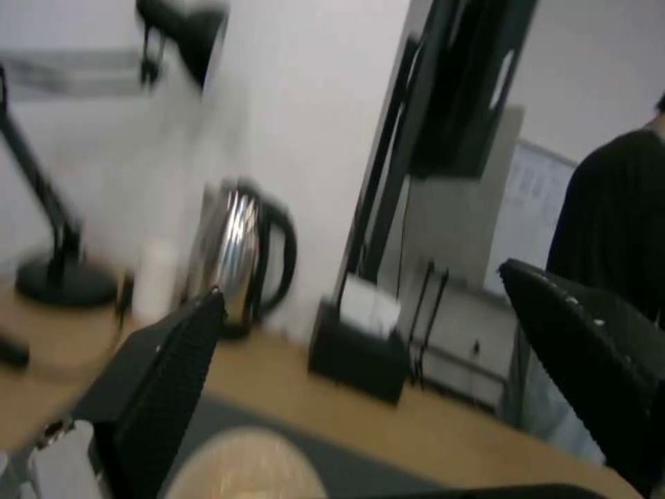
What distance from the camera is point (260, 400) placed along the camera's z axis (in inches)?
23.17

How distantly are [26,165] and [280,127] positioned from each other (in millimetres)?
442

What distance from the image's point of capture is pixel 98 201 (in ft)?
2.450

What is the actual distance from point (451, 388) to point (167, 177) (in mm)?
2687

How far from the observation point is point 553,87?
2.497 metres

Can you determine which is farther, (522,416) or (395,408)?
(522,416)

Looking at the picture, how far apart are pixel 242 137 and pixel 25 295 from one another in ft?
1.439

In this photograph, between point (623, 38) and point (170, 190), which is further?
point (623, 38)

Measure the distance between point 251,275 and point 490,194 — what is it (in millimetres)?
1303

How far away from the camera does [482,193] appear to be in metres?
1.591

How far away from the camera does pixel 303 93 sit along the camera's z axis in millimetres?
728

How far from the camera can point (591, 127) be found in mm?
2504

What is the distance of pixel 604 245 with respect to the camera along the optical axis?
1.060 m

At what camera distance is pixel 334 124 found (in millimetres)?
734

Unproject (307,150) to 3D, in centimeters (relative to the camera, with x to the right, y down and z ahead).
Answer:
(-5.4, -16.5, 74.0)

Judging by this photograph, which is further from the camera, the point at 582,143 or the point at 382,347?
the point at 582,143

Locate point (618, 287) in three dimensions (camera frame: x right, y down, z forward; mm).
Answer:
(883, 87, 1025)

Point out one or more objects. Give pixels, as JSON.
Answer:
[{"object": "lid", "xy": [246, 464]}]
